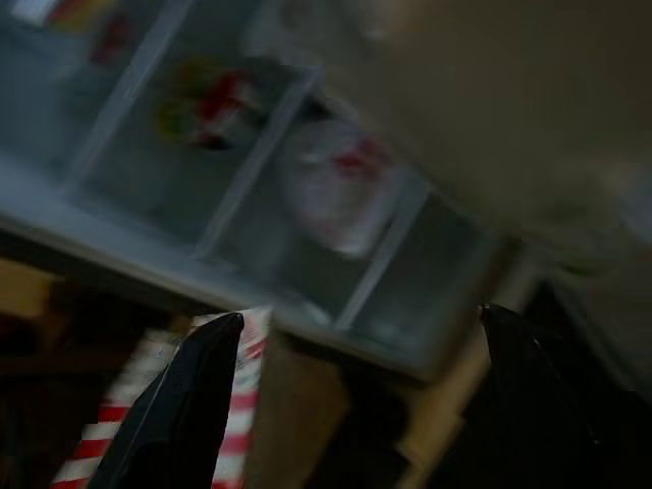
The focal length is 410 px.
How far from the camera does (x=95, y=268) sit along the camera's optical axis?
14.17 inches

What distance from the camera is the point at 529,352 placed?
8.8 centimetres

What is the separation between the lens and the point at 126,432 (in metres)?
0.07

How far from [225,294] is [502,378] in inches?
14.17

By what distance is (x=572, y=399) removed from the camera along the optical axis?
72 mm

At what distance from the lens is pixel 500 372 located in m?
0.10

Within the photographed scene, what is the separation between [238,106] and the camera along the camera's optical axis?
1.506 ft

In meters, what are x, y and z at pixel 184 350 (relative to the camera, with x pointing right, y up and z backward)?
(-0.030, -0.024, -0.086)

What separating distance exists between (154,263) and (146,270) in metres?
0.02

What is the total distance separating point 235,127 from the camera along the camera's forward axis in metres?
0.47

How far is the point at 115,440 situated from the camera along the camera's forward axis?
0.07 meters

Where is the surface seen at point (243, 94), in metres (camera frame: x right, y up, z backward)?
(-0.094, 0.163, -0.458)

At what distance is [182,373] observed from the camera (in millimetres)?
80

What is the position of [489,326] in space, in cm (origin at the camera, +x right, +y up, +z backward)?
(4.3, -2.3, -11.0)

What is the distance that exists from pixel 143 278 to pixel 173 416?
341mm
